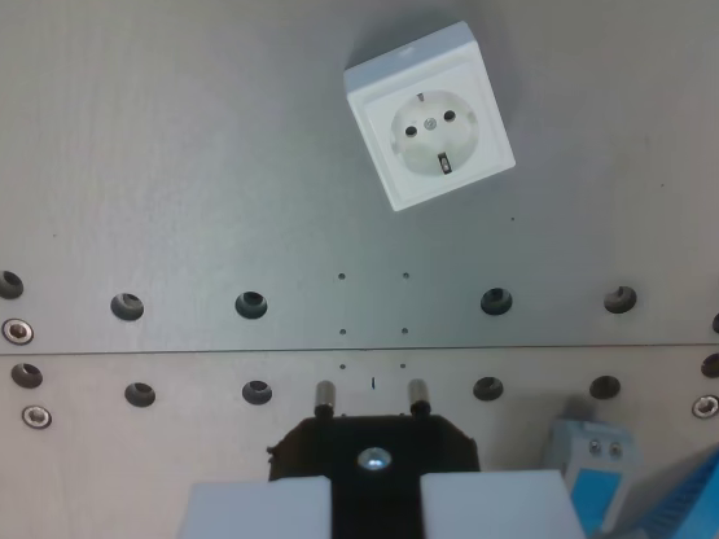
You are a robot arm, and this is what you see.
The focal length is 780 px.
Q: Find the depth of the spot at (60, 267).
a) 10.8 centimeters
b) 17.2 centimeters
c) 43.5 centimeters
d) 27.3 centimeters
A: c) 43.5 centimeters
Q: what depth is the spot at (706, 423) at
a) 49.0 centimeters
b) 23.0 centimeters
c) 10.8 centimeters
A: a) 49.0 centimeters
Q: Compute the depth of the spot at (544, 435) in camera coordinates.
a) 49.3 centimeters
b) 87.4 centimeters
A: a) 49.3 centimeters
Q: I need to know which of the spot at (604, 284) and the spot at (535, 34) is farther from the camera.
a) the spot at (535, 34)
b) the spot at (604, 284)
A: b) the spot at (604, 284)
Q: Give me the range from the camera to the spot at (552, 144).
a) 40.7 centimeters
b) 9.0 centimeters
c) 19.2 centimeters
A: a) 40.7 centimeters
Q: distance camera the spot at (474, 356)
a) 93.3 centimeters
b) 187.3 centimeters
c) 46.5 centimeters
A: c) 46.5 centimeters
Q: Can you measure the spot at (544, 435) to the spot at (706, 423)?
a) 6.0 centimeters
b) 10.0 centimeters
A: b) 10.0 centimeters
